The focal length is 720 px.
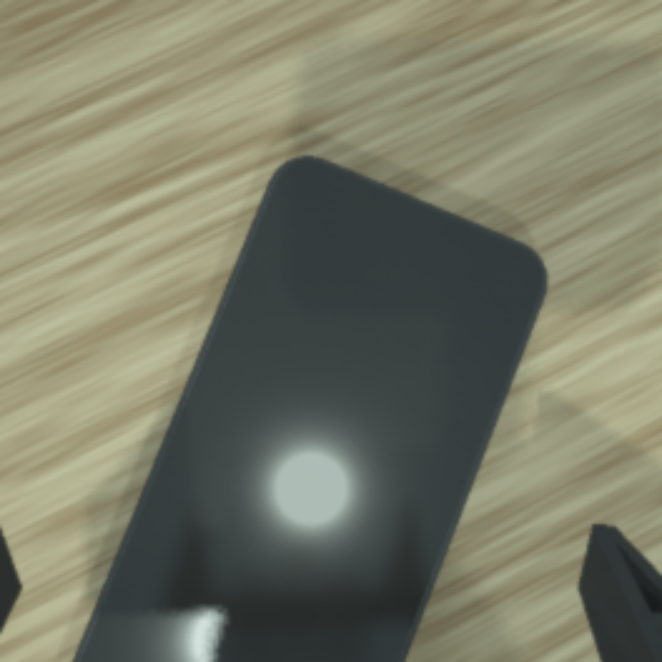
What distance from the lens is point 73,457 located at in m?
0.185

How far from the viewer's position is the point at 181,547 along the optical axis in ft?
0.566

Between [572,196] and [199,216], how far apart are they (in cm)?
10.0

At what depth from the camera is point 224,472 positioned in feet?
0.580

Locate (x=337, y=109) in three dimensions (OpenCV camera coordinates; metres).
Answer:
(0.002, -0.056, 0.207)

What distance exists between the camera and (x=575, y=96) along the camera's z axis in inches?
8.27

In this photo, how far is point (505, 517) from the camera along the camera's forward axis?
184 millimetres

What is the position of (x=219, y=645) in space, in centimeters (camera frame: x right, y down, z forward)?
(-2.8, 7.7, 16.8)

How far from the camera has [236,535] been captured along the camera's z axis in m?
0.174

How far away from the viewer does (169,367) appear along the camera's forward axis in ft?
0.625

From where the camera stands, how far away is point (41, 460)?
0.184 m
